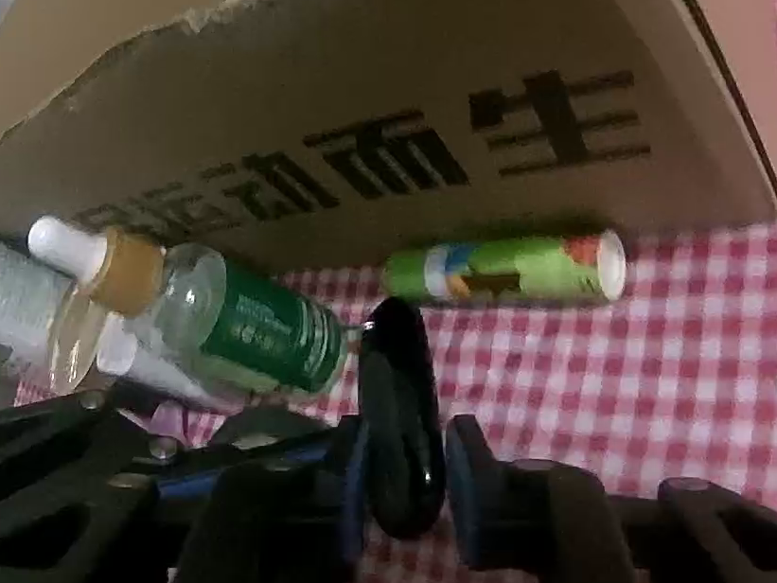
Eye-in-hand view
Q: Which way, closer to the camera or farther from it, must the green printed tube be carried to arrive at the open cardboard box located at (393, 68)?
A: Closer.
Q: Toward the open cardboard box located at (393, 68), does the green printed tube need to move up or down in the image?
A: Up.
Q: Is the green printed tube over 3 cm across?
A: Nope.
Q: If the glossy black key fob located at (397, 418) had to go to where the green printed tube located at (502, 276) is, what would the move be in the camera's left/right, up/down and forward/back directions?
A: Right: 2.3 cm, up: 2.7 cm, forward: 2.8 cm.
